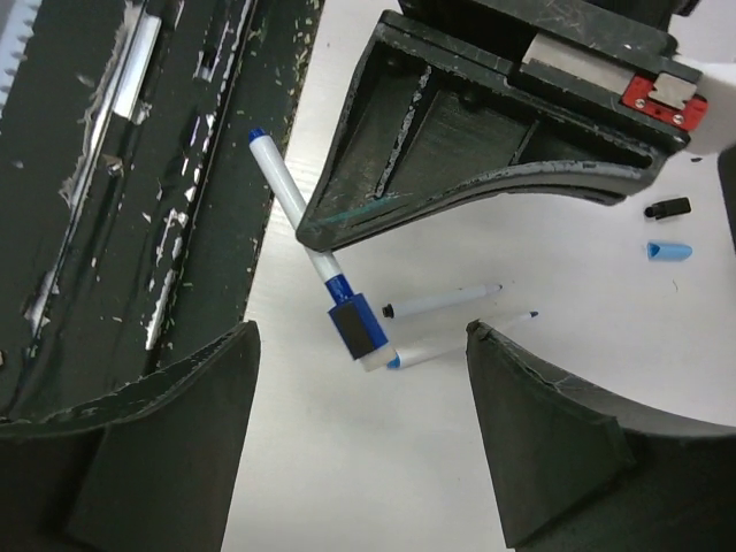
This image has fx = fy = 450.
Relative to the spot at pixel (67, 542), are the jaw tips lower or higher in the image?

The jaw tips are higher in the image.

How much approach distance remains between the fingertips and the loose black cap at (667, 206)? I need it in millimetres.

170mm along the approach axis.

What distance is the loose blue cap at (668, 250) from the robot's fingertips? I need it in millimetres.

Looks like 292mm.

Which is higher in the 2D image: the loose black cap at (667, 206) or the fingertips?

In the 2D image, the loose black cap at (667, 206) appears higher than the fingertips.

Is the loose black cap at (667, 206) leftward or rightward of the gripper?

Right, as far as I can tell.

